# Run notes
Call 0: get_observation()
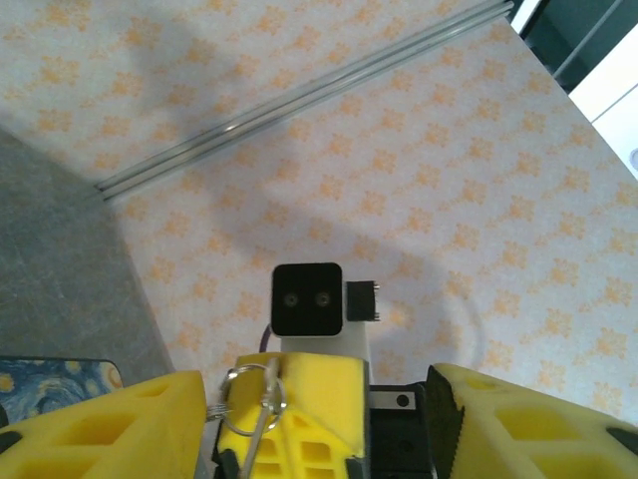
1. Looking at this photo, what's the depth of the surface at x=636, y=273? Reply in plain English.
Measured from the camera, the surface at x=636, y=273 is 28.2 inches away.
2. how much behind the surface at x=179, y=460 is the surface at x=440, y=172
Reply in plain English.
With the surface at x=179, y=460 set to zero depth, the surface at x=440, y=172 sits at 28.1 inches.
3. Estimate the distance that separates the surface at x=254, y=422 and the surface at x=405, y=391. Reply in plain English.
Straight-line distance, the surface at x=254, y=422 to the surface at x=405, y=391: 4.0 inches.
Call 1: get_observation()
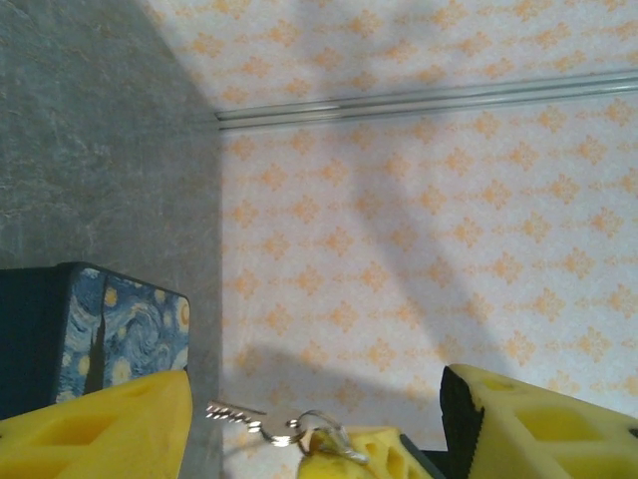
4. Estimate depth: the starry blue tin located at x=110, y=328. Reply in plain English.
The scene depth at the starry blue tin located at x=110, y=328 is 10.3 inches.
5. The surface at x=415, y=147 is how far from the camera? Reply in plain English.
The distance from the camera to the surface at x=415, y=147 is 30.8 inches.
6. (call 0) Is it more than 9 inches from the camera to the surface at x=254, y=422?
no
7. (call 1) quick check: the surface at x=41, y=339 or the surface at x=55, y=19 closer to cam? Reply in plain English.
For the surface at x=41, y=339 versus the surface at x=55, y=19, closer to the camera is the surface at x=41, y=339.
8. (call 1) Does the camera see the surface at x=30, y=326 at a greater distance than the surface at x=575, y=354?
no
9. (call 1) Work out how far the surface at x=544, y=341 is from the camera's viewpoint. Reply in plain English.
The image puts the surface at x=544, y=341 at a depth of 27.0 inches.
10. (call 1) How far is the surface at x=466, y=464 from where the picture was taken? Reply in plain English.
In camera coordinates, the surface at x=466, y=464 has a depth of 3.1 inches.
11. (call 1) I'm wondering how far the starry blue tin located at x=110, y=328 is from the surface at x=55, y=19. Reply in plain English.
The vector from the surface at x=55, y=19 to the starry blue tin located at x=110, y=328 has a length of 10.8 inches.
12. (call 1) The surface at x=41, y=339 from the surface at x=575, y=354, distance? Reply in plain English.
The actual distance between the surface at x=41, y=339 and the surface at x=575, y=354 is close to 30.5 inches.
